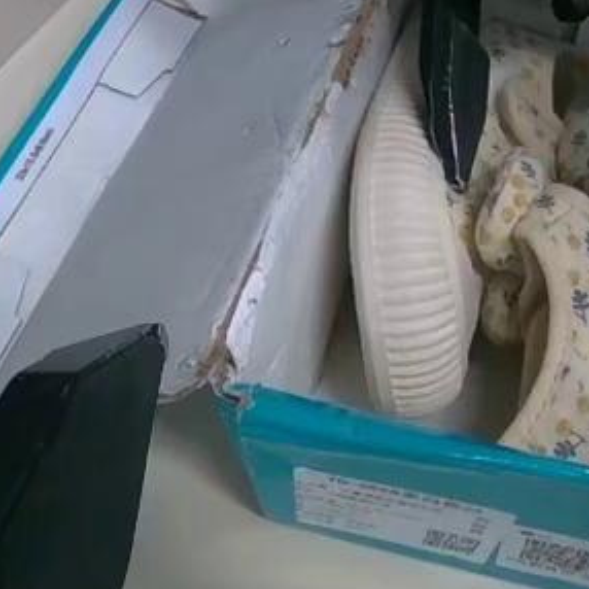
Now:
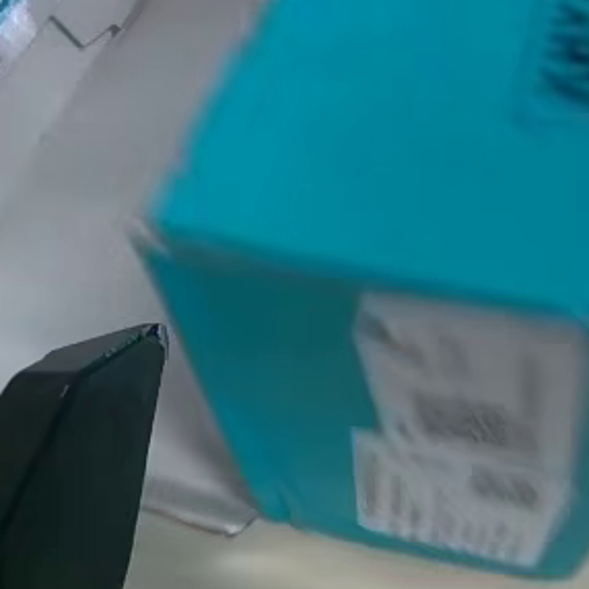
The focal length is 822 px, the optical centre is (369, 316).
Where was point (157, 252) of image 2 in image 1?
moved
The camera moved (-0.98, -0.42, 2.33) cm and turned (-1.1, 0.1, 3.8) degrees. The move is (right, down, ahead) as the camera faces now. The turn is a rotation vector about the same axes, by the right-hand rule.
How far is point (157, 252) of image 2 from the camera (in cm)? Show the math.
In image 1: it moved, so can't triangulate
Depth ≈ 12.0 cm
